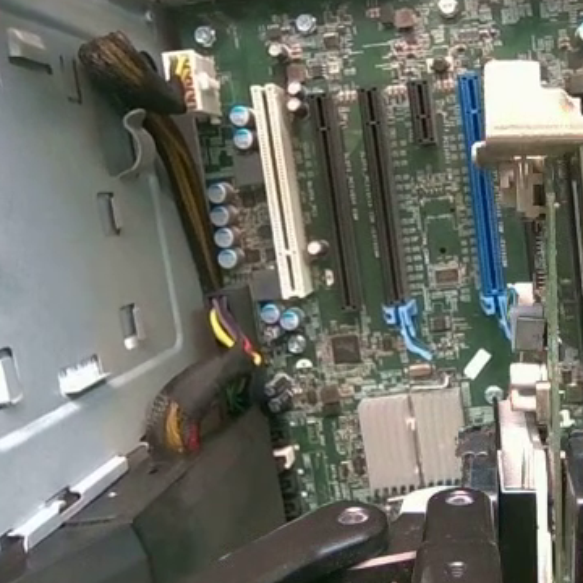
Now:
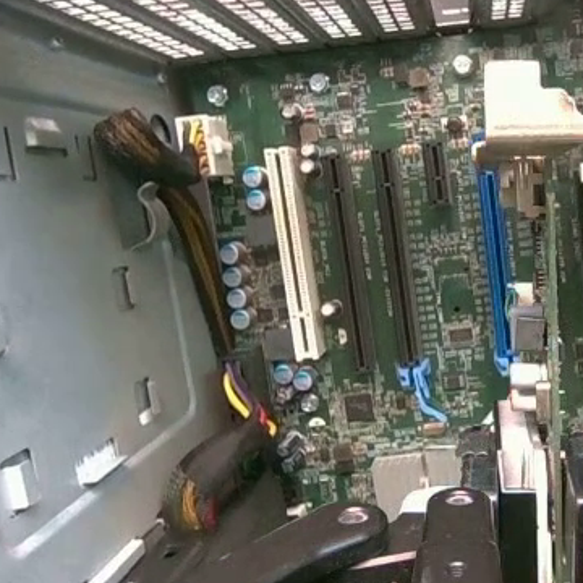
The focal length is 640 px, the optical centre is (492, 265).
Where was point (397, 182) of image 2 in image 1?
[383, 121]
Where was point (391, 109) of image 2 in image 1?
[377, 50]
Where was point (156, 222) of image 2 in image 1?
[142, 150]
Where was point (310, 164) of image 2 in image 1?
[296, 102]
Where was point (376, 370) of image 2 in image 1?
[362, 311]
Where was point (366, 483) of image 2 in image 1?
[353, 425]
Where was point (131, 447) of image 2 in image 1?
[116, 368]
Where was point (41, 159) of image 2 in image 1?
[25, 71]
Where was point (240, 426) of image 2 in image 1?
[224, 353]
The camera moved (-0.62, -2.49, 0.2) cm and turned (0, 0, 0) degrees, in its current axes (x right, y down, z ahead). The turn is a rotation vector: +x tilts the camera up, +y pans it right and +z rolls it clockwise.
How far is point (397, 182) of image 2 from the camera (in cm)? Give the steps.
Match in image 1: (383, 121)
Lens distortion: small
Without the rotation = (383, 121) rotated by (0, 0, 0) degrees = (383, 121)
Parallax in y = 121 - 182 = -61 px
Pixels from centre = 121 - 265 = -144 px
Depth = (focal length * move down - pixels from centre * move ahead) / parallax = (640 * (-2.49) - (-144) * 0.2) / (-61) = (-1593.6 - (-28.8)) / (-61) = -1564.8 / (-61) = 25.7 cm
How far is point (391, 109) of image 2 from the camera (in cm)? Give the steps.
Match in image 1: (377, 50)
Lens distortion: small
Without the rotation = (377, 50) rotated by (0, 0, 0) degrees = (377, 50)
Parallax in y = 50 - 109 = -59 px
Pixels from centre = 50 - 265 = -215 px
Depth = (focal length * move down - pixels from centre * move ahead) / parallax = (640 * (-2.49) - (-215) * 0.2) / (-59) = (-1593.6 - (-43)) / (-59) = -1550.6 / (-59) = 26.3 cm
